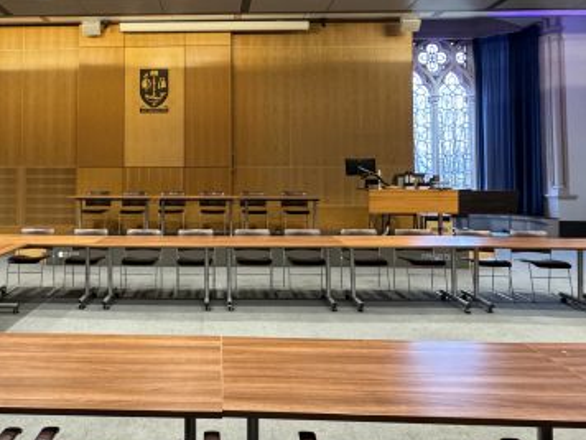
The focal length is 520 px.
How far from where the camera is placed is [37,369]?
6.37 ft

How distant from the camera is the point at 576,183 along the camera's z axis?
11.8 m

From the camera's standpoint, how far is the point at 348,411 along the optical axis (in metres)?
1.79

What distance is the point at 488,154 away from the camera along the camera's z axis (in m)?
12.9

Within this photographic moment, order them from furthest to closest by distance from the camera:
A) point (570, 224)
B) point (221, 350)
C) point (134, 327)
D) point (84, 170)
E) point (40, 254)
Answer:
point (570, 224), point (84, 170), point (40, 254), point (134, 327), point (221, 350)

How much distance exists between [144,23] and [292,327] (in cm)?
697

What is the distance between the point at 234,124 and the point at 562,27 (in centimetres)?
709

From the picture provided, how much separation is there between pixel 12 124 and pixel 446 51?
33.1ft

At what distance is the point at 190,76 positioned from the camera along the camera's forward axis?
9.72m

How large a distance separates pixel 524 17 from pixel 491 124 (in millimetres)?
2397

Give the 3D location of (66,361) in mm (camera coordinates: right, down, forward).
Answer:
(-919, 571, 2035)

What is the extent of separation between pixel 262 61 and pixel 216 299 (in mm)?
5692

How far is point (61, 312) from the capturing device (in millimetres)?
5215

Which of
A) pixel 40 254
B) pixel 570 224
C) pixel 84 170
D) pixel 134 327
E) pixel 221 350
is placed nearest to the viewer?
pixel 221 350

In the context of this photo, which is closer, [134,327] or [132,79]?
[134,327]

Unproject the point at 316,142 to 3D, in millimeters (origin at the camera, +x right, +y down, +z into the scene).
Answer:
(408, -1557, 10325)

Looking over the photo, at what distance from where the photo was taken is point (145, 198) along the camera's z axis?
8.65 metres

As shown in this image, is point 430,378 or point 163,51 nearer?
point 430,378

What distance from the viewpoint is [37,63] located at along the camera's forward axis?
9185 millimetres

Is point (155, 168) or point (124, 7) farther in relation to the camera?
point (155, 168)

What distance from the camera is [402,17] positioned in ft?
33.3

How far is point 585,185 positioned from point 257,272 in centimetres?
774

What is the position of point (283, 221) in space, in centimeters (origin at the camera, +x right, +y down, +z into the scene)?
(-24, 0, 998)
